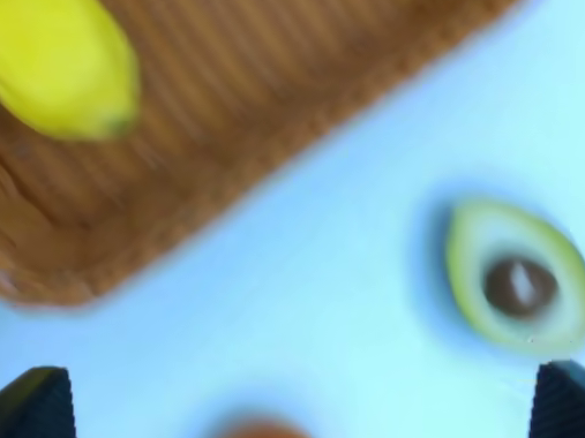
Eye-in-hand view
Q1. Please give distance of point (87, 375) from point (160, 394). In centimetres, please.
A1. 3.4cm.

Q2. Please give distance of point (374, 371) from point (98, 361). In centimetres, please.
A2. 12.9cm.

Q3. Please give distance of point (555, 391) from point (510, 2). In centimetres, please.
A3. 25.5cm.

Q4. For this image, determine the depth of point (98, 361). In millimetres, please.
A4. 315mm.

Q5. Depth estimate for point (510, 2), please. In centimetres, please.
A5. 32.0cm.

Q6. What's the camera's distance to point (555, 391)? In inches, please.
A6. 4.1in.

